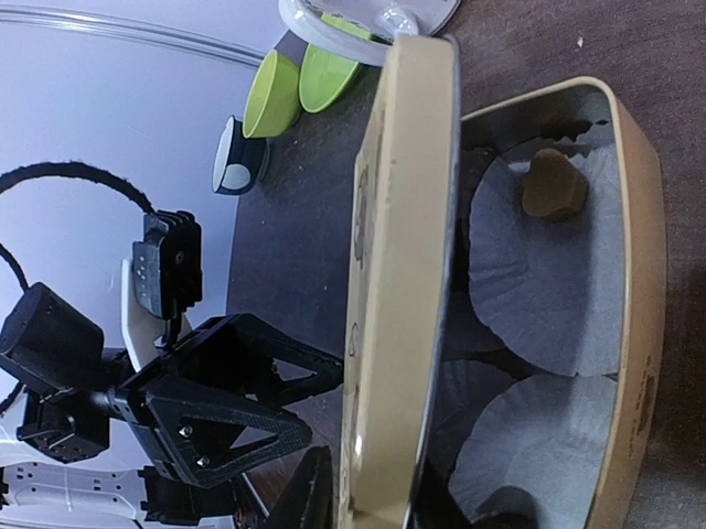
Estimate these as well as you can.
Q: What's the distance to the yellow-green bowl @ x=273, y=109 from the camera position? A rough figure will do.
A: 38 centimeters
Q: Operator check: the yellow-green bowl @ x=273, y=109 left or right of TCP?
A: left
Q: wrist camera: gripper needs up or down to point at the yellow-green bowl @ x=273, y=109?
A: up
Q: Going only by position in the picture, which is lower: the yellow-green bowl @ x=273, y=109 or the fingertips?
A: the fingertips
